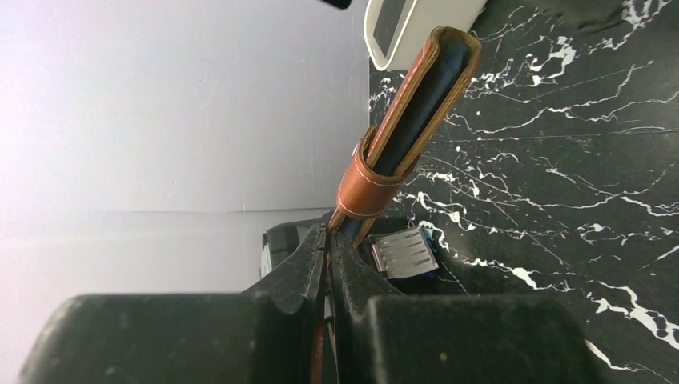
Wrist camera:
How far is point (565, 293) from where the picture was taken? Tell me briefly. I'd estimate 27.8 centimeters.
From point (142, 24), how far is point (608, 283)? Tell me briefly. About 64.0 centimeters.
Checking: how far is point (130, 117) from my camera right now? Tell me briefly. Roughly 52.0 centimeters.
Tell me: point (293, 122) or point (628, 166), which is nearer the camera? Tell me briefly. Looks like point (628, 166).
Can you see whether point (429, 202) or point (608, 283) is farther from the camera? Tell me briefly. Point (429, 202), I'd say.
